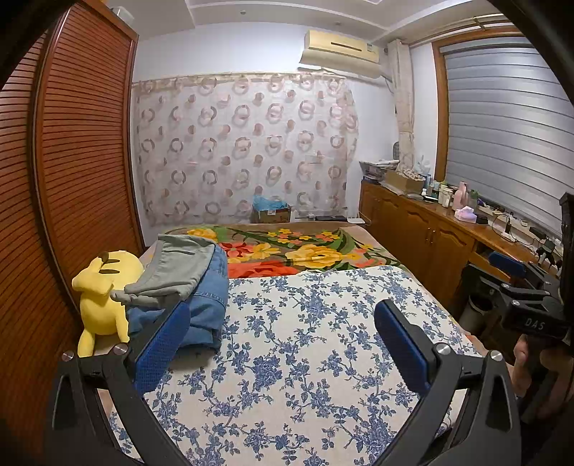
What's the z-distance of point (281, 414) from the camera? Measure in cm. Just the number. 24.8
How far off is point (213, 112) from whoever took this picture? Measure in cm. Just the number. 180.2
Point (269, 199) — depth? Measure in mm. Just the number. 2228
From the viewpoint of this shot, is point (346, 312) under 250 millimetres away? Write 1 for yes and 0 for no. 0
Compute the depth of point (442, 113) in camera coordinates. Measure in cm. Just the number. 139.0
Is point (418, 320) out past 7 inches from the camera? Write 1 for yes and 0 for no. 1
